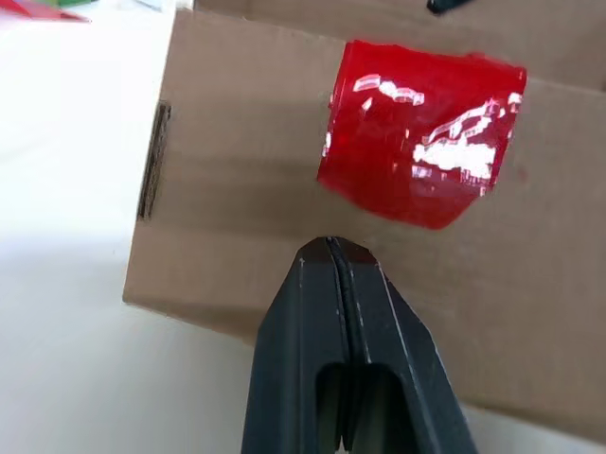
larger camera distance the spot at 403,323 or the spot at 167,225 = spot at 167,225
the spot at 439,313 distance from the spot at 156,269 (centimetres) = 7.5
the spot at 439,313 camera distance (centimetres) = 9.5
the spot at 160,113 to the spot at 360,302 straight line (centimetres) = 7.3
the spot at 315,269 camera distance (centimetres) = 7.2
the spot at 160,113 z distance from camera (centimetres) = 9.9
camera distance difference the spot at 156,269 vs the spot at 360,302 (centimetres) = 3.4
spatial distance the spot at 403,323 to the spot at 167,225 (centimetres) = 6.8
